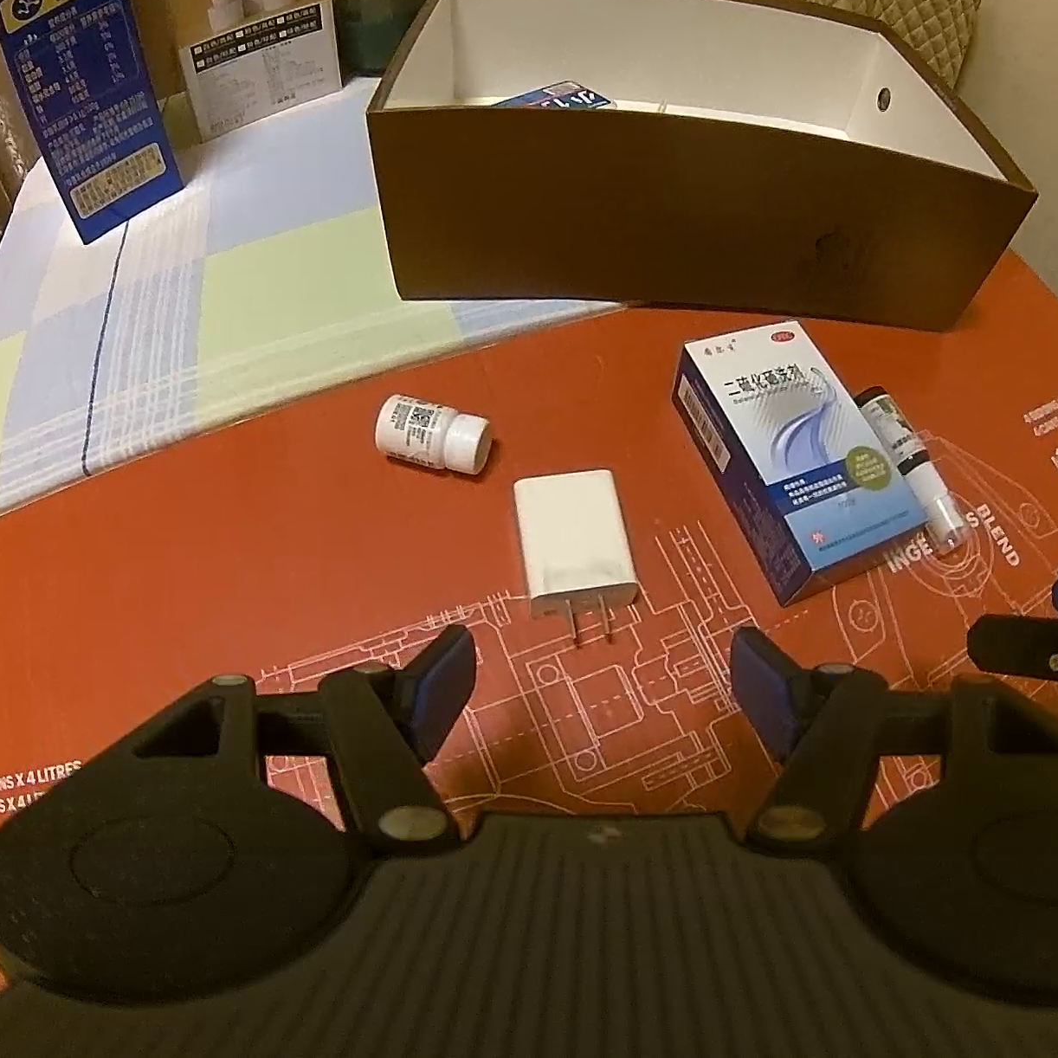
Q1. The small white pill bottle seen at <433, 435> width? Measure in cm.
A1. 2.9

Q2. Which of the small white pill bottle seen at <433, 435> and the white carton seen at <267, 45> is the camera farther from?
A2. white carton

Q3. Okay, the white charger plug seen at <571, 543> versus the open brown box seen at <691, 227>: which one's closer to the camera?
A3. white charger plug

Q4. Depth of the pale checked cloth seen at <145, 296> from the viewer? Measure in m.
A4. 0.322

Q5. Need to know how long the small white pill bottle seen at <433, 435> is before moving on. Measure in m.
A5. 0.052

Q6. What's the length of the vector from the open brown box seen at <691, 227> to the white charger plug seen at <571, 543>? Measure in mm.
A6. 168

